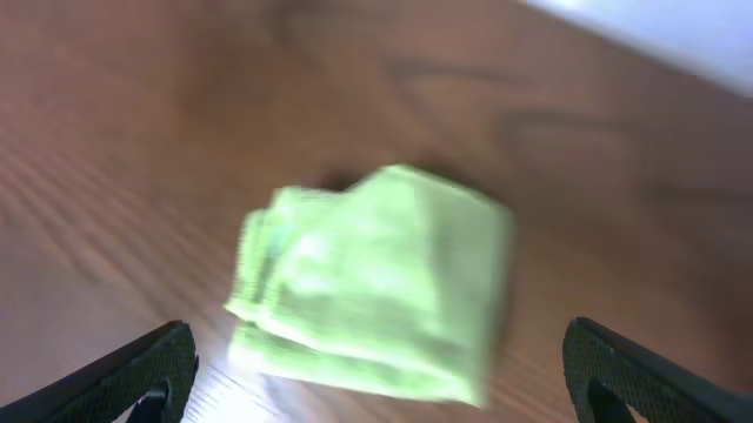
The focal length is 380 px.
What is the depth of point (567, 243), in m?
0.262
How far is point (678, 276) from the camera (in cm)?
25.4
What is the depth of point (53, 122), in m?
0.305
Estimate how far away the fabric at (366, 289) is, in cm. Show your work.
Actual span ≈ 13.5 cm
Endpoints: (348, 388), (389, 167)
Apparent span = √((389 - 348)² + (388 - 167)²) = 225 px
Distance = focal length × actual span / apparent span = 380 × 13.5 / 225 = 22.8 cm
